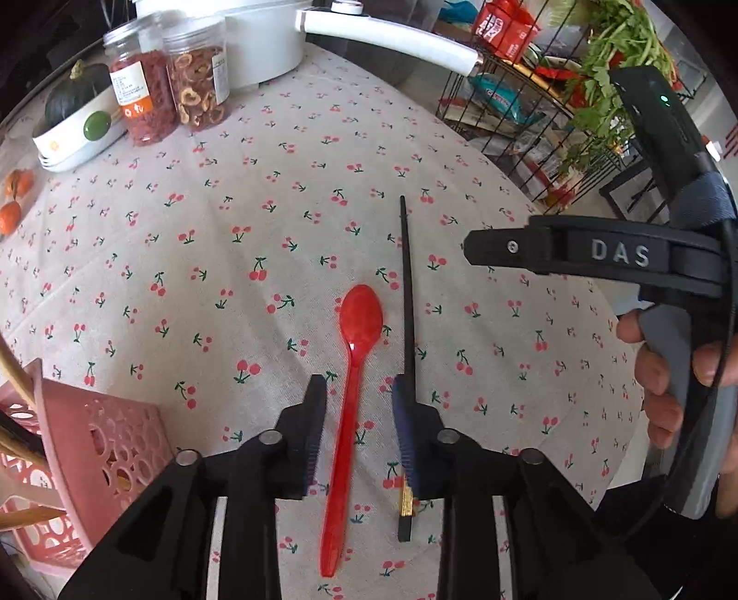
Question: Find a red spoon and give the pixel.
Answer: [352, 369]

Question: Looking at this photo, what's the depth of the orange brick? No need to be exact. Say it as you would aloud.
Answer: Not in frame.

